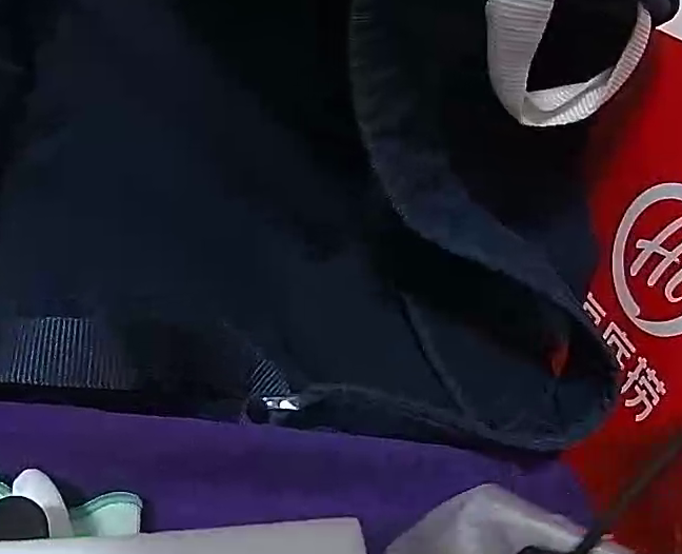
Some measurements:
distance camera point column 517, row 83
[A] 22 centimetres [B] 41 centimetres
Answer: A
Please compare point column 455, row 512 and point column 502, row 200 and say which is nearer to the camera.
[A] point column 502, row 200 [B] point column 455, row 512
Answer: B
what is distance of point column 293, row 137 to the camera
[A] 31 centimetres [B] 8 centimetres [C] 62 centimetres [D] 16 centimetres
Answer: A
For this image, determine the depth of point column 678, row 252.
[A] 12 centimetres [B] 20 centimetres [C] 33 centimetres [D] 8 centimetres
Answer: C
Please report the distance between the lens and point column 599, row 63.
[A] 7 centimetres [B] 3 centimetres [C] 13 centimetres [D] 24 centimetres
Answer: D
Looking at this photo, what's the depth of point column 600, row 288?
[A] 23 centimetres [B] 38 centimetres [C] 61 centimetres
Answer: B
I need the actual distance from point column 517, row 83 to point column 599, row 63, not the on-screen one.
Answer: 5 centimetres.
